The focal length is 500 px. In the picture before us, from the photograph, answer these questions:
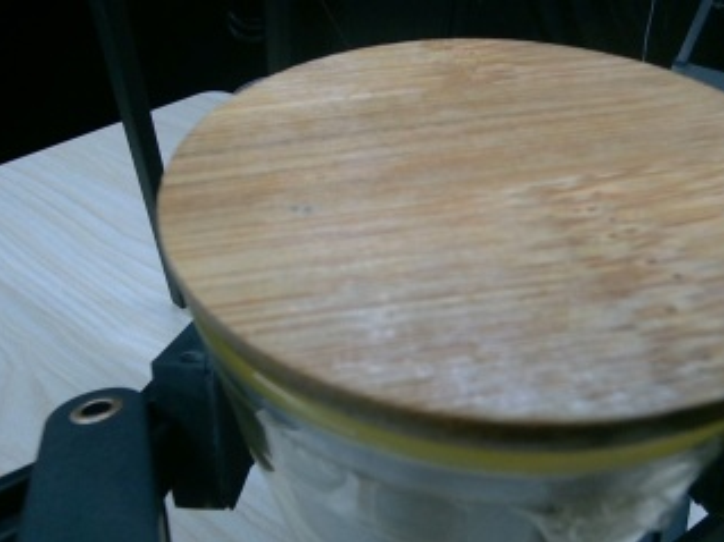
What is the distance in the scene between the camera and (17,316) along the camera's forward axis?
1.024 feet

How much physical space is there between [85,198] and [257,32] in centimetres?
128.6

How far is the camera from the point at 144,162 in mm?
249

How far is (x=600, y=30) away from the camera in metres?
1.599

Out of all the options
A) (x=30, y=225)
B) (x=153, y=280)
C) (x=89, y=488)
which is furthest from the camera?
(x=30, y=225)

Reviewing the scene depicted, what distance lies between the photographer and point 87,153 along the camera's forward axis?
0.462 metres

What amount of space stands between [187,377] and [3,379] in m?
0.260

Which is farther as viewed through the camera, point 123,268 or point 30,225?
point 30,225

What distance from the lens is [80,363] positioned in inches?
11.29

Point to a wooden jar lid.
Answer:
(514,227)

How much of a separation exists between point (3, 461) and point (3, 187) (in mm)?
260

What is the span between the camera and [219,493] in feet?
0.271

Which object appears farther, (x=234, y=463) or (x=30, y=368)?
(x=30, y=368)

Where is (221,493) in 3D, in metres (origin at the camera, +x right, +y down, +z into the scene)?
(-0.023, 0.036, 0.083)

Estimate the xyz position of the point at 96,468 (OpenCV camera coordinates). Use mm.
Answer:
(-33, 25, 64)

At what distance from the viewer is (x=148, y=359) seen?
11.38 inches

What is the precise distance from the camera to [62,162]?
44.9cm

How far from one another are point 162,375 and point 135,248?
0.311 meters
